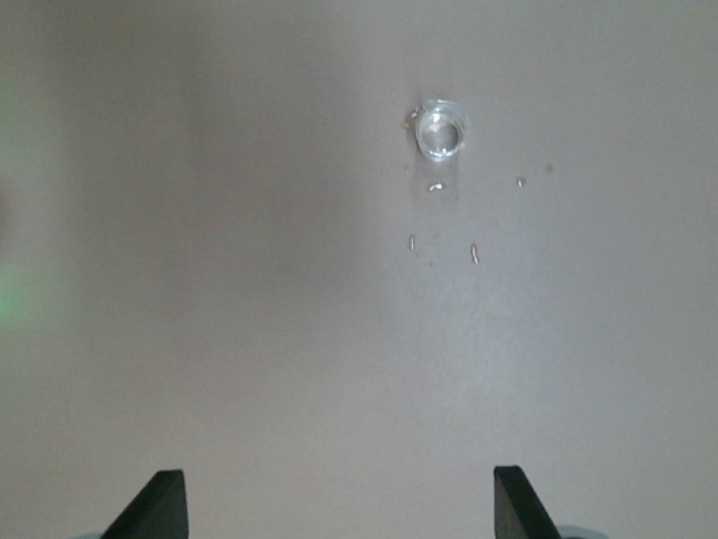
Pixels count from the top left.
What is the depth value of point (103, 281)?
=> I'd say 58.6 centimeters.
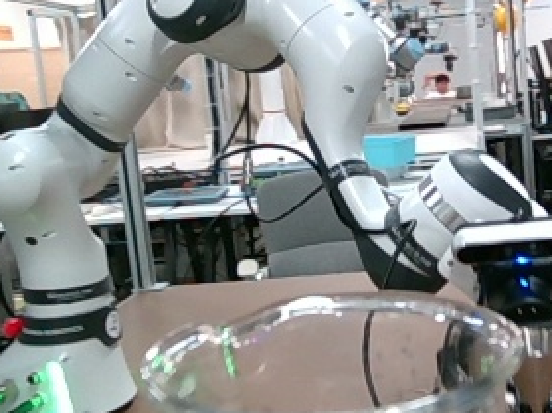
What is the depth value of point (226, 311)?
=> I'd say 152.8 centimeters.
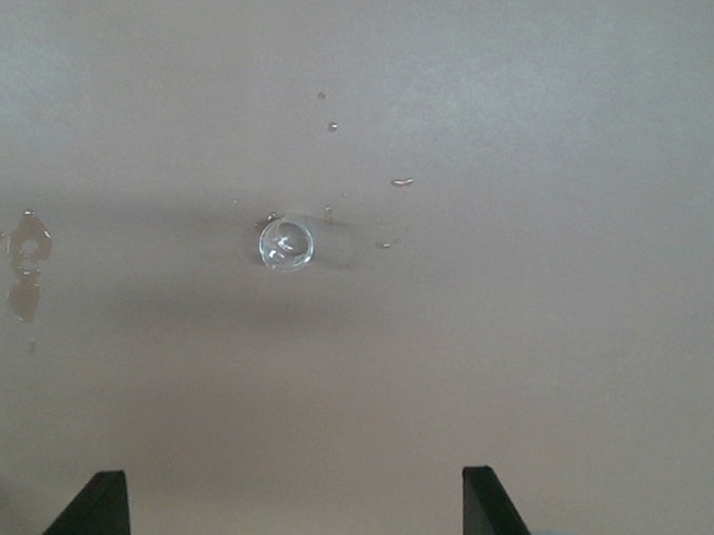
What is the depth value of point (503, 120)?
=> I'd say 55.8 centimeters.
